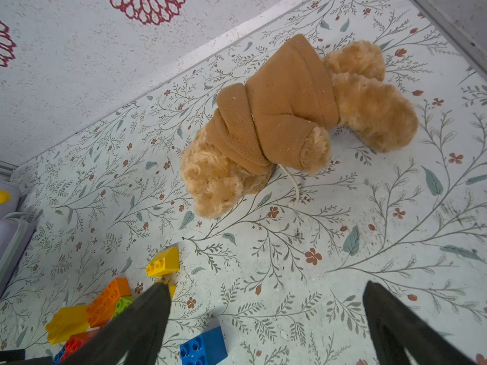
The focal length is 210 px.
End effector frame, image vertical: up or down toward the brown plush toy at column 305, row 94? Up.
Estimate how far the small blue brick at column 203, row 351 sits to the left or right of the gripper tips. Left: 71 mm.
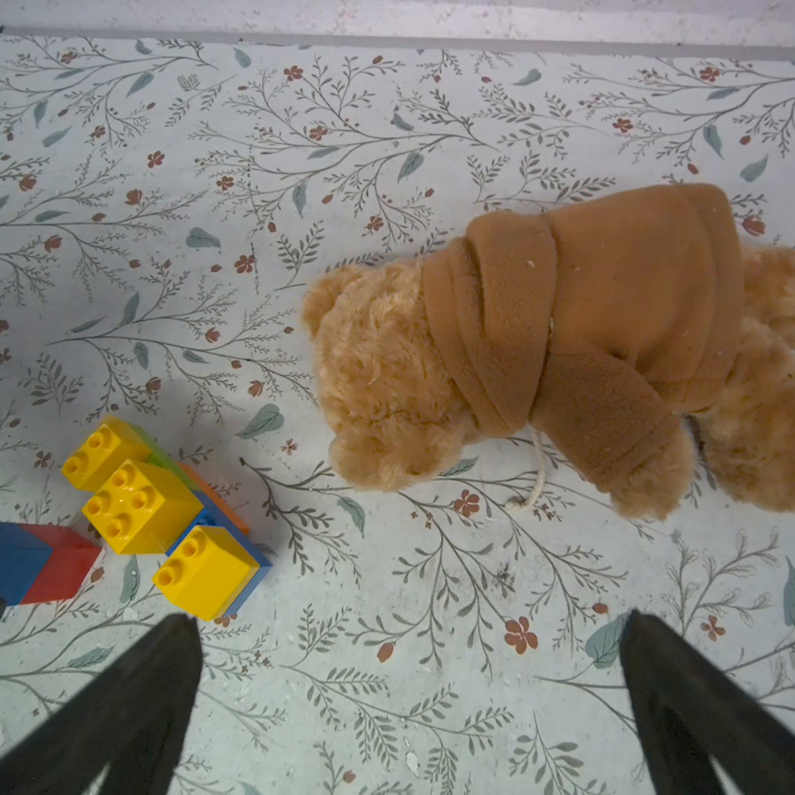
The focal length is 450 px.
End effector frame, image vertical: up or down toward the brown plush bear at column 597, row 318? Up.
Estimate how far the yellow lego brick at column 142, row 509 sits to the left or right of the gripper tips. Left: 135 mm.
